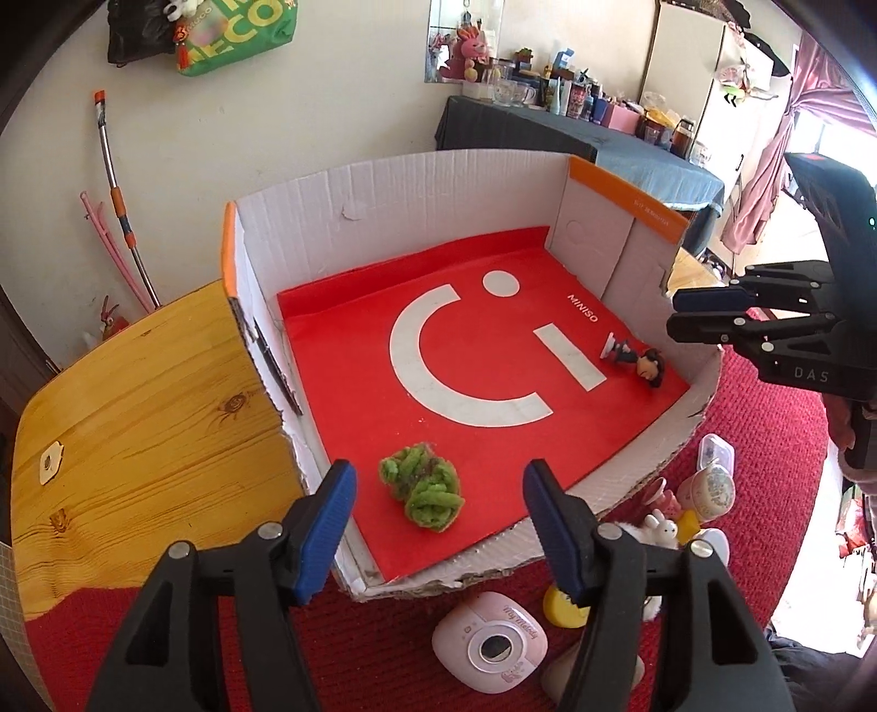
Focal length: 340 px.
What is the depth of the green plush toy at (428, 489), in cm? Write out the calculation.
Physical size ≈ 4.3 cm
Edge pixels: (401, 450), (452, 523)
Size in pixels = √((452 − 401)² + (523 − 450)²) = 89 px
Depth = focal length × physical size ÷ size in pixels = 340 × 4.3 ÷ 89 = 16.4 cm
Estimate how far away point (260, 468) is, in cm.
18.2
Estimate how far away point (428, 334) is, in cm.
24.4
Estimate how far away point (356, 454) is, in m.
0.186
